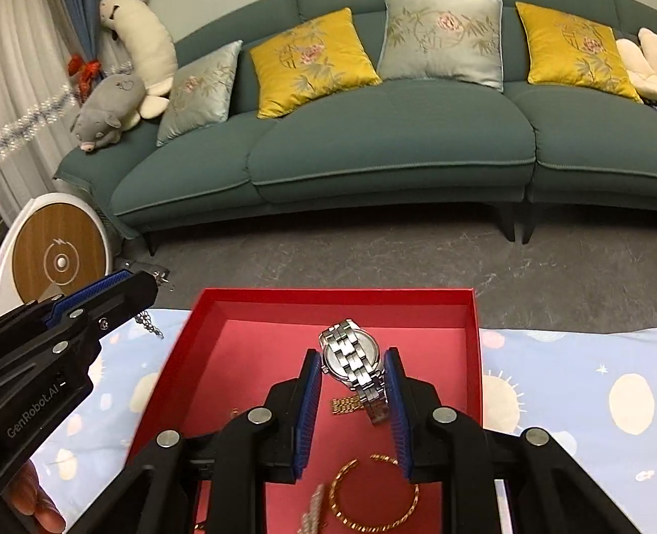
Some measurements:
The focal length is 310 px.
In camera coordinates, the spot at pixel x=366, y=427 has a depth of 0.200 m.
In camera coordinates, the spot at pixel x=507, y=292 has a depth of 0.677 m.
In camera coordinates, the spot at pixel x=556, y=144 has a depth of 0.502 m.
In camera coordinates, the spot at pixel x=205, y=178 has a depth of 0.817 m.
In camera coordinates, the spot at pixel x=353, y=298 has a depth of 0.240 m.
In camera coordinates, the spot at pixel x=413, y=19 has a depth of 0.750 m.
